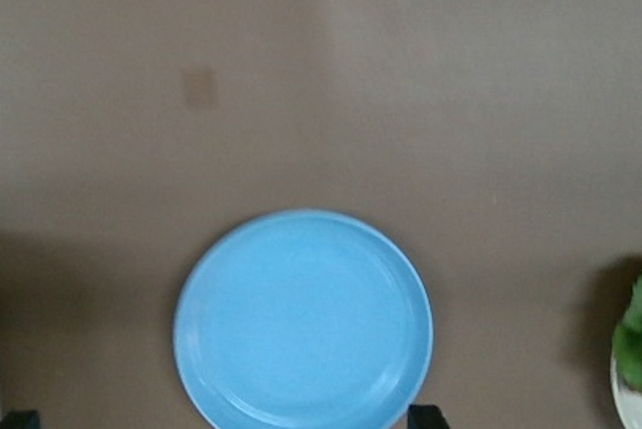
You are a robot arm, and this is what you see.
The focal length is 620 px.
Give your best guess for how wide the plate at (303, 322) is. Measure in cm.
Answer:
20
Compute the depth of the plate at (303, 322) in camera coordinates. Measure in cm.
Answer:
49
